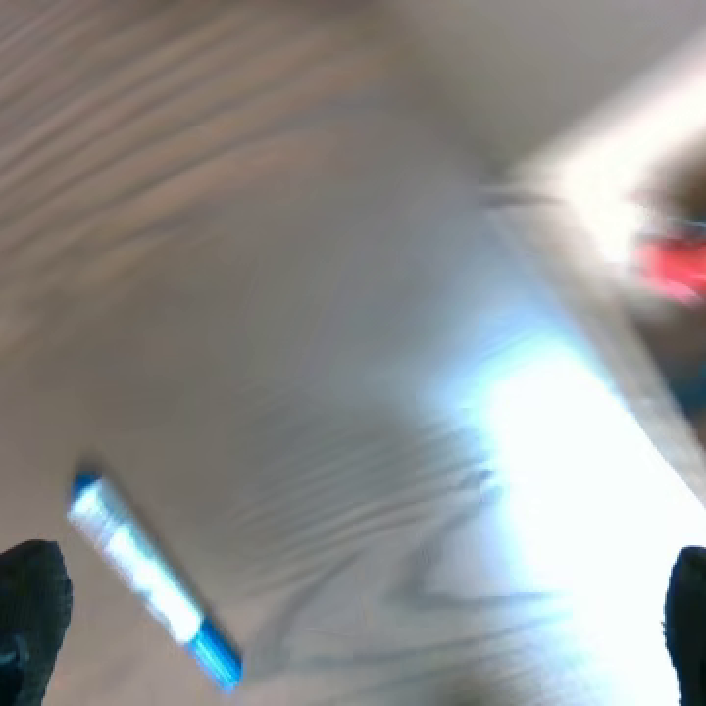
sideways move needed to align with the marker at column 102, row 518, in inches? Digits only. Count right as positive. -5.2
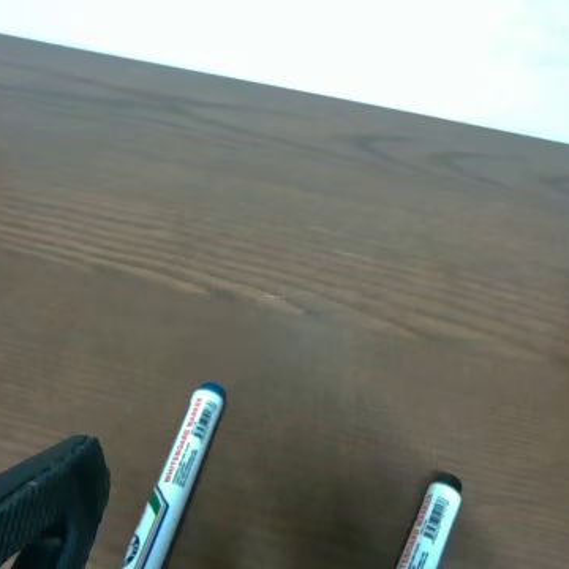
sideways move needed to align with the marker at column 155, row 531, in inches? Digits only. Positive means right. -2.9
